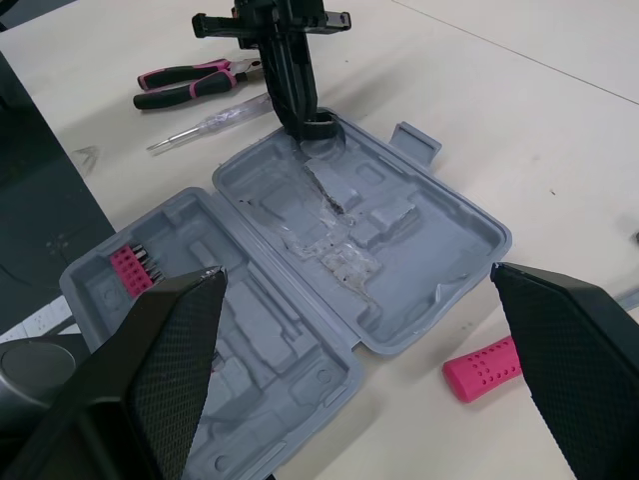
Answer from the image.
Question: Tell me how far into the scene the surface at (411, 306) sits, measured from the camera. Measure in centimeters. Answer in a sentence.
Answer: The camera is separated from the surface at (411, 306) by 24.5 cm.

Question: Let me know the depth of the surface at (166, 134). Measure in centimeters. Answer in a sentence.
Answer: The distance between the camera and the surface at (166, 134) comes out to 38.0 cm.

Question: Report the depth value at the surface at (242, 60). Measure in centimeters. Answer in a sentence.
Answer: The range from the camera to the surface at (242, 60) is 41.1 cm.

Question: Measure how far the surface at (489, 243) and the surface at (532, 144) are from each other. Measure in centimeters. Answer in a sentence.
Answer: The real-world distance between the surface at (489, 243) and the surface at (532, 144) is approximately 11.4 cm.

